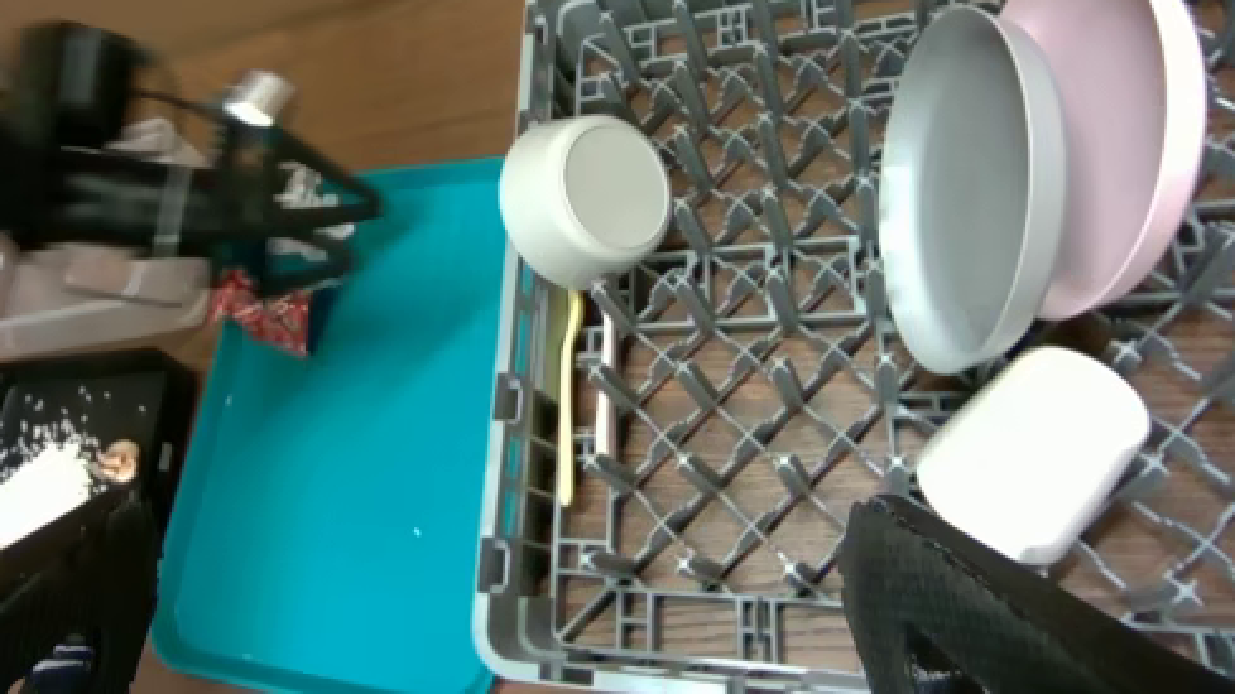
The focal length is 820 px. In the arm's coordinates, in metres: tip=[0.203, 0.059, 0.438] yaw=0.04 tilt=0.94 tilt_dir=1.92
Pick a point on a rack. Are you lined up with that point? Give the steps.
Rack: pixel (758, 546)
Where the gripper would land if it went straight down: (805, 614)
Error right in the picture: about -0.021 m
Error up in the picture: about 0.038 m
Picture right, in the arm's axes = (cos(yaw), sin(yaw)) = (cos(0.04), sin(0.04)) = (0.999, 0.040)
Picture up, in the arm's axes = (-sin(yaw), cos(yaw)) = (-0.040, 0.999)
Move = error right * picture right + error up * picture up = -0.021 * (0.999, 0.040) + 0.038 * (-0.040, 0.999) = (-0.022, 0.037) m
Target = tip + move = (0.203, 0.059) + (-0.022, 0.037) = (0.181, 0.096) m
Distance to move = sqrt((-0.022)^2 + 0.037^2) = 0.043 m
Lined up (within 0.02 m)? 0.043 >= 0.02, so no
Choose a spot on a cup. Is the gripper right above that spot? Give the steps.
Cup: pixel (587, 203)
Where the gripper would land if it went straight down: (805, 614)
Error right in the picture: about -0.086 m
Error up in the picture: about 0.231 m
Picture right, in the arm's axes = (cos(yaw), sin(yaw)) = (cos(0.04), sin(0.04)) = (0.999, 0.040)
Picture up, in the arm's axes = (-sin(yaw), cos(yaw)) = (-0.040, 0.999)
Move = error right * picture right + error up * picture up = -0.086 * (0.999, 0.040) + 0.231 * (-0.040, 0.999) = (-0.095, 0.227) m
Target = tip + move = (0.203, 0.059) + (-0.095, 0.227) = (0.108, 0.286) m
Distance to move = sqrt((-0.095)^2 + 0.227^2) = 0.246 m
Lined up (within 0.02 m)? 0.246 >= 0.02, so no
